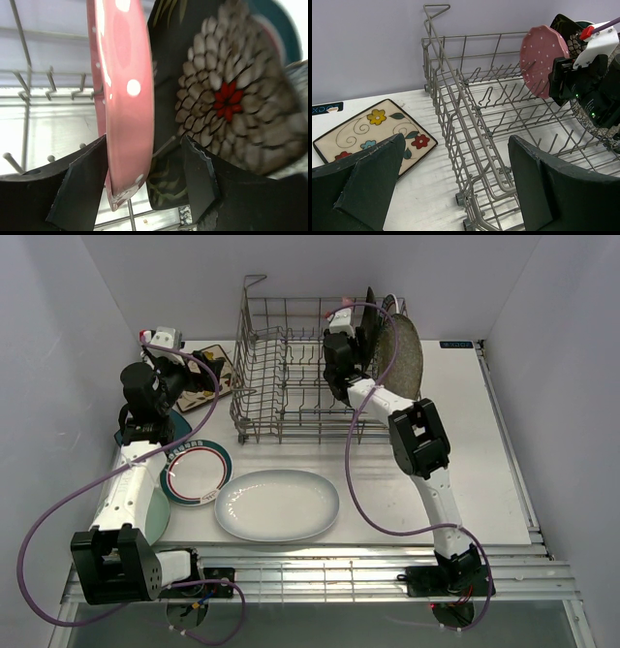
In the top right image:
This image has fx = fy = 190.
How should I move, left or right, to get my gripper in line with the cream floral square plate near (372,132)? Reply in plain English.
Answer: Easy: left.
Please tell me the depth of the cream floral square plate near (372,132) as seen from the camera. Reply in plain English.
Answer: Somewhere near 47.4 cm.
